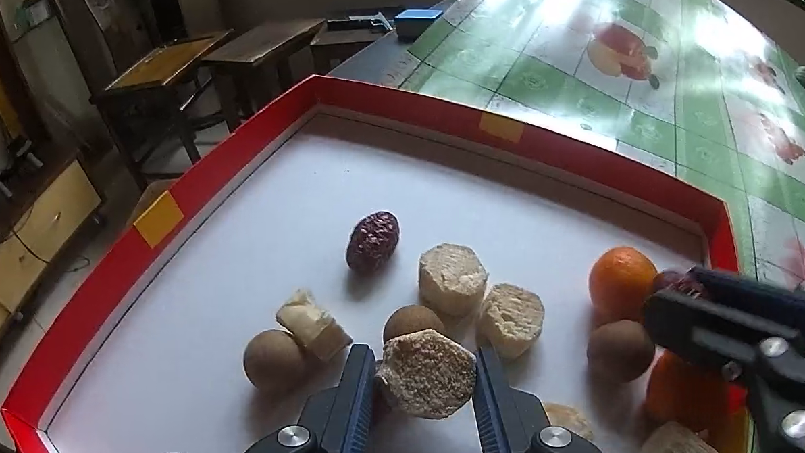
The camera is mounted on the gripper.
**depth check: the date @ x=374, y=241 vs the orange @ x=622, y=281, which is farther
A) the date B) the orange**
A

**The date @ x=374, y=241: how long?
A) 6.3cm B) 2.9cm**
B

**The date @ x=374, y=241: how wide?**
1.9cm.

**How far from the camera would you say the tray @ x=117, y=279 is?
A) 15.5cm B) 9.5cm**
A

